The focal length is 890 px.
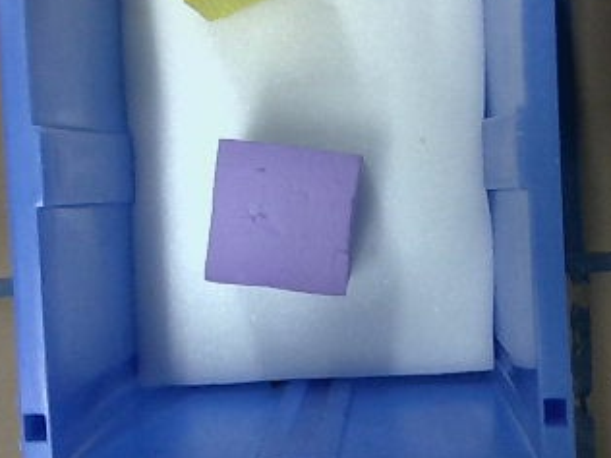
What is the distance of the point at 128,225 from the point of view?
42.6cm

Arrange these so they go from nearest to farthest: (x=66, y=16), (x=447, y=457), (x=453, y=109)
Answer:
(x=447, y=457), (x=66, y=16), (x=453, y=109)

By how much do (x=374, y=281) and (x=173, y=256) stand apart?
0.097 metres

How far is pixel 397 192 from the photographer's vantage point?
42.0 cm

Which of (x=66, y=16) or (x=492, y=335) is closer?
(x=66, y=16)

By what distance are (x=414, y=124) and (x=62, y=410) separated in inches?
7.83

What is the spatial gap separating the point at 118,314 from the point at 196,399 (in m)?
0.056

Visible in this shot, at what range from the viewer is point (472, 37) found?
16.20 inches

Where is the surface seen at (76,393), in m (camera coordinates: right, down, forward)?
(-0.092, 0.066, 0.364)

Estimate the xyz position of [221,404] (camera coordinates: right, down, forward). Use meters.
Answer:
(-0.039, 0.081, 0.417)

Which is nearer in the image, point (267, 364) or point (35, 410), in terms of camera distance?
point (35, 410)

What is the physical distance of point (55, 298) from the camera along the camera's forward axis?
1.144ft

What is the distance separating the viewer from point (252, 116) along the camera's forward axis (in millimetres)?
425

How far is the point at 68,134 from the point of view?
1.181ft

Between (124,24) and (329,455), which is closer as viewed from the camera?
(329,455)

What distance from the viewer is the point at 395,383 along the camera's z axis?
0.430 metres

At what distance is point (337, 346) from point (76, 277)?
127 millimetres

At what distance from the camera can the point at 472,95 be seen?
413mm

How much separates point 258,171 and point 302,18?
95 millimetres

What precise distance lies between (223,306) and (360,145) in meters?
0.101

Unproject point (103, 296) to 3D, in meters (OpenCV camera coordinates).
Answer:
(-0.088, 0.030, 0.396)

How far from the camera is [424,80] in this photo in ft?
1.365

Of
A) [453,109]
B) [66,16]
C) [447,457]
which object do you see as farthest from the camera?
[453,109]
